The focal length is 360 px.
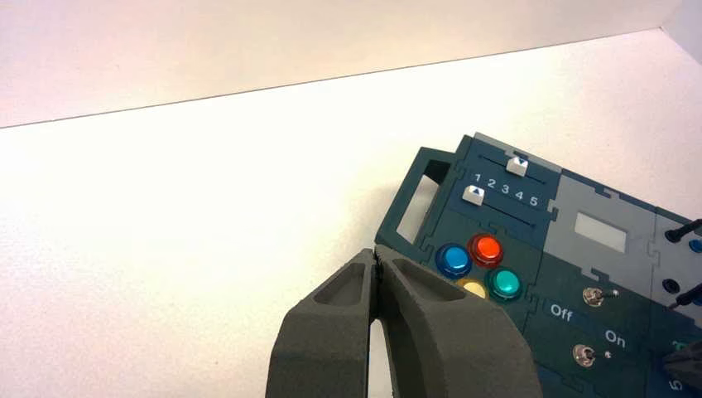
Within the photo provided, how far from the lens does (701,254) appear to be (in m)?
0.344

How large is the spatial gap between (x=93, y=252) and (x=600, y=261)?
51.9 centimetres

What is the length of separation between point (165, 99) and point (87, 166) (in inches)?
5.16

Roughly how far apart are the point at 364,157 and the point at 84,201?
342 millimetres

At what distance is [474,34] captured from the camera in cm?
55.5

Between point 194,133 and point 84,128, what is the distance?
0.472 feet

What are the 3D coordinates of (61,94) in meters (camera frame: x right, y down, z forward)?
(-0.362, -0.134, 0.446)

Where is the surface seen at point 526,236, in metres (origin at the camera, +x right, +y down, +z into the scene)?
(0.168, 0.035, 0.340)

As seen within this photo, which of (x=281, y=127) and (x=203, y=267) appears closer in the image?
(x=203, y=267)

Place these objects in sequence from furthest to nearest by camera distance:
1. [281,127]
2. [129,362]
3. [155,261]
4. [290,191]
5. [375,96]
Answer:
[375,96]
[281,127]
[290,191]
[155,261]
[129,362]

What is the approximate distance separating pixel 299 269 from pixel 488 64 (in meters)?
0.455

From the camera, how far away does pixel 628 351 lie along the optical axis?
0.966 feet

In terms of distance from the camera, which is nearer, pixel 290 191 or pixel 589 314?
pixel 589 314

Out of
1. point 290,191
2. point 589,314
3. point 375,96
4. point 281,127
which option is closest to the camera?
point 589,314

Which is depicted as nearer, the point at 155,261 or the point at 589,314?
the point at 589,314

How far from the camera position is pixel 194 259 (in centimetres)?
39.4

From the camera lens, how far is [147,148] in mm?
462

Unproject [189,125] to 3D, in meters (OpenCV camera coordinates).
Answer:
(-0.218, -0.102, 0.485)

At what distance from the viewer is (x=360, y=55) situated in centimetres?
52.6

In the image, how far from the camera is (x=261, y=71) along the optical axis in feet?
1.644

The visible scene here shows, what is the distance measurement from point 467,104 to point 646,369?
15.02 inches

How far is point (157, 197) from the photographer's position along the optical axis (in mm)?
429

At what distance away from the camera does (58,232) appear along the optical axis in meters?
0.399
